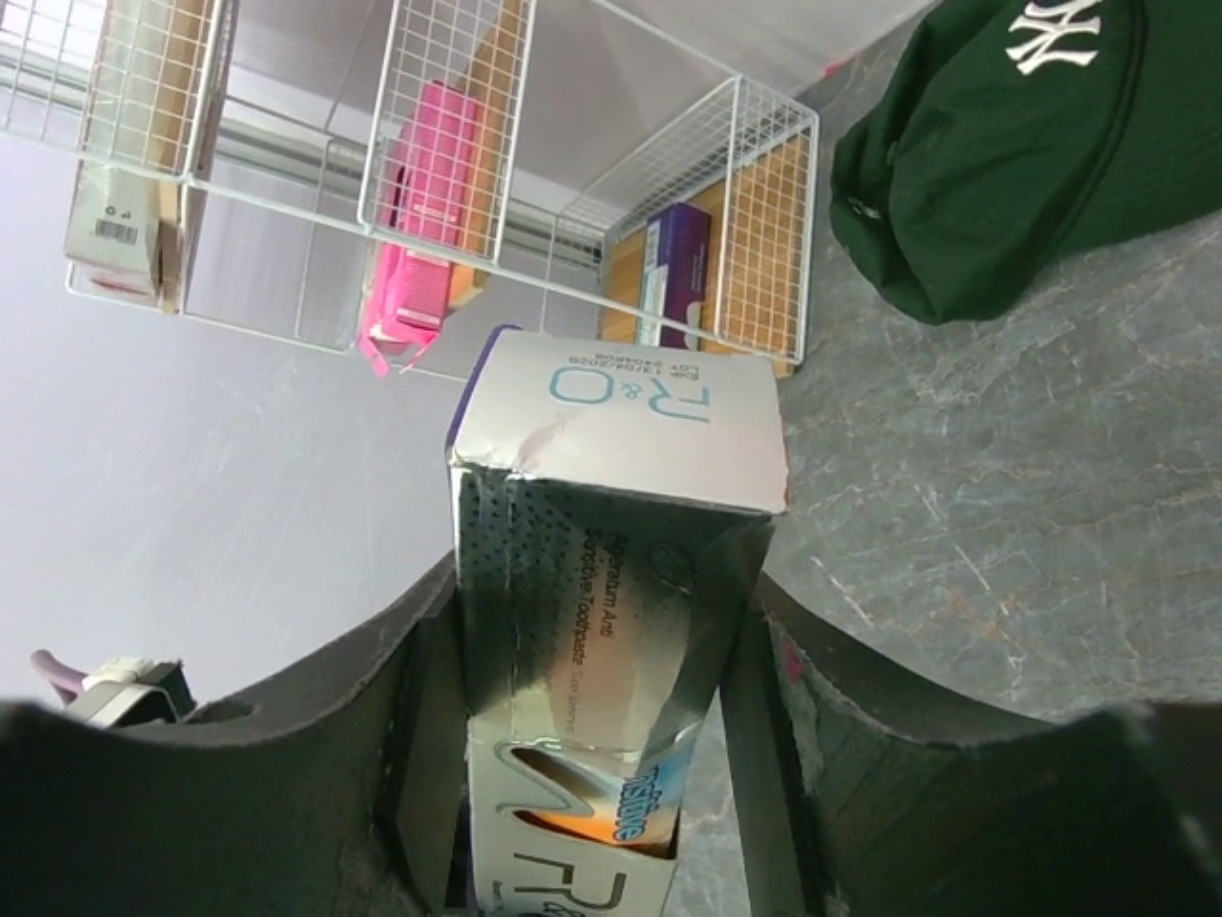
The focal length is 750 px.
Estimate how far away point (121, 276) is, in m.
0.444
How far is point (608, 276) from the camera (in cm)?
82.3
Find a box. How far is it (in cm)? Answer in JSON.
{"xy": [617, 469], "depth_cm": 10.3}
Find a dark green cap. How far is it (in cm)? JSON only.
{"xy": [1041, 132], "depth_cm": 34.7}
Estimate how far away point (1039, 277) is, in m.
0.400
